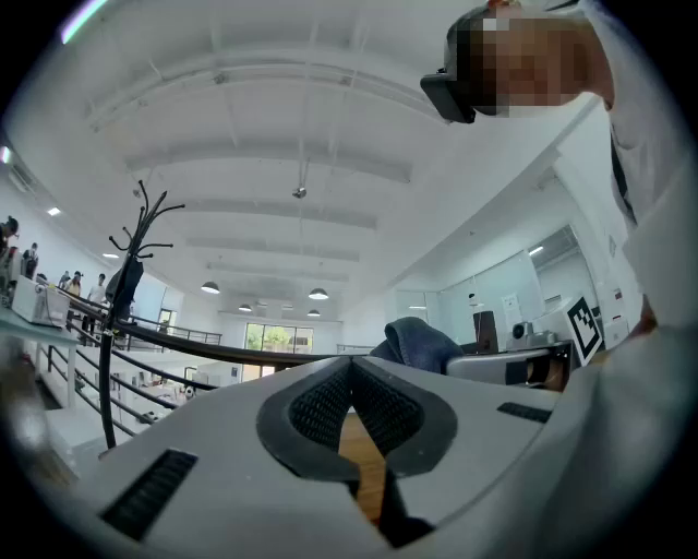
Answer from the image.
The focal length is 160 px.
Input: Can you tell how far the point at (310, 193) is from the camera?
[1] 12.5m [2] 8.2m [3] 3.5m [4] 5.4m
Output: 3
Input: Compute the depth of the point at (416, 139) in camera coordinates.
[1] 2.3m [2] 4.0m [3] 12.1m [4] 6.9m
Output: 1
Input: How far would I have to move to get from the point at (423, 185) to the point at (296, 218) in a straight line?
[1] 16.6m [2] 9.6m [3] 5.5m [4] 3.2m
Output: 4
Input: Measure the straight-line distance from the point at (219, 155) to the point at (310, 193).
[1] 1.0m [2] 8.5m [3] 2.1m [4] 4.2m
Output: 3
Input: Looking at this photo, what's the depth of the point at (307, 274)?
[1] 12.9m [2] 6.3m [3] 26.2m [4] 53.4m
Output: 2
Input: From this vantage point, how far off is the point at (219, 155)?
[1] 2.2m [2] 4.8m [3] 10.5m [4] 1.0m
Output: 1
